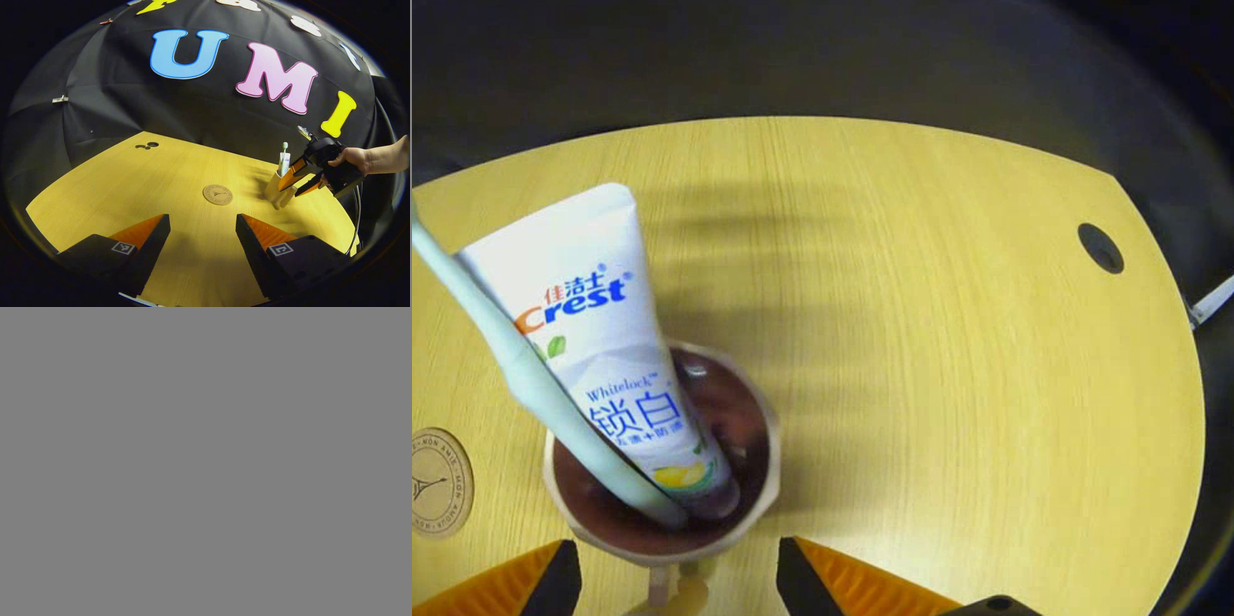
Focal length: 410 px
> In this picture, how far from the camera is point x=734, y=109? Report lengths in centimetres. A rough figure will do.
30 cm
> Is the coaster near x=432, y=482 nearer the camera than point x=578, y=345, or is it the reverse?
Point x=578, y=345
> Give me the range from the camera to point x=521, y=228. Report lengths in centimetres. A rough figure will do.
8 cm
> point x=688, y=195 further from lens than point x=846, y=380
Yes
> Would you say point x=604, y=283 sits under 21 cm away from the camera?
Yes
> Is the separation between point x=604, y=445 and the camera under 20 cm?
Yes
